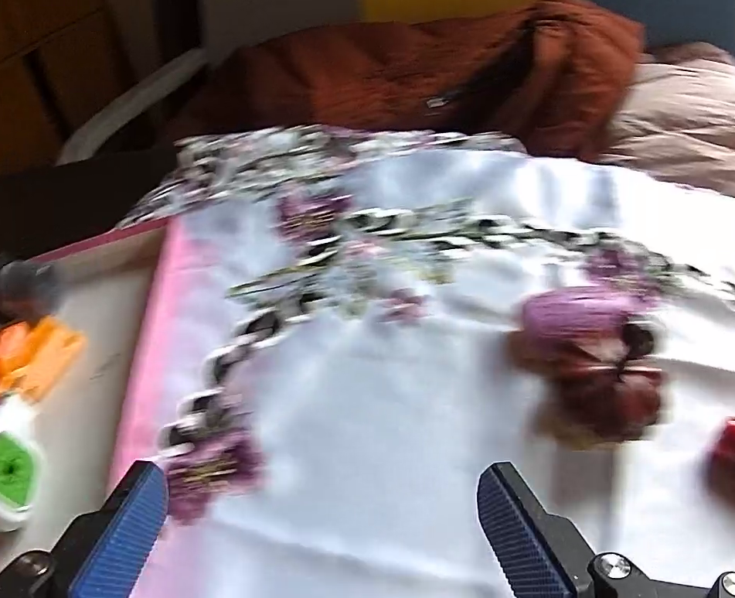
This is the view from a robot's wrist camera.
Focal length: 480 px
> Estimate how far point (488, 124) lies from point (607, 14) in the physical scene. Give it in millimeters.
303 mm
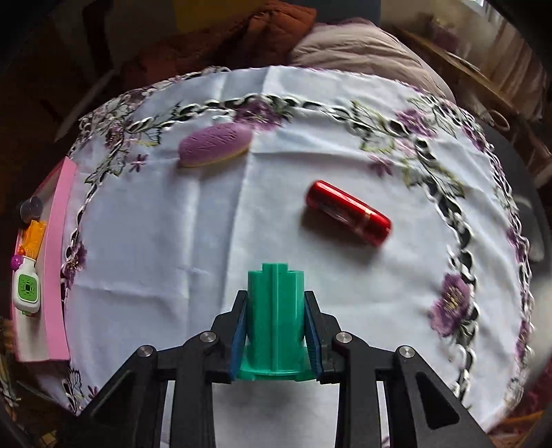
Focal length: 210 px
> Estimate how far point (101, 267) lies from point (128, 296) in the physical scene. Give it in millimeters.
51 mm
